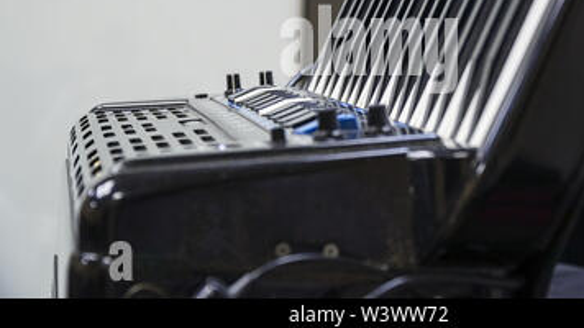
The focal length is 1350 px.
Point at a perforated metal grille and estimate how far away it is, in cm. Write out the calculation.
Position in the image: (136, 136)
Edge pixels: (69, 150), (212, 123)
Size in the image = √((212 - 69)² + (150 - 123)²) = 146 px
Actual size ≈ 6.6 cm
Depth = focal length × actual size / size in the image = 1350 × 6.6 / 146 = 61.0 cm
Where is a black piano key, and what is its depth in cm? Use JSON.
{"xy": [504, 33], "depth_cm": 55.4}
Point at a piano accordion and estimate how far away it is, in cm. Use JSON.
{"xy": [406, 128], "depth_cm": 57.3}
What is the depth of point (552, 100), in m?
0.53
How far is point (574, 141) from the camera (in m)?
0.54
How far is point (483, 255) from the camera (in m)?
0.53
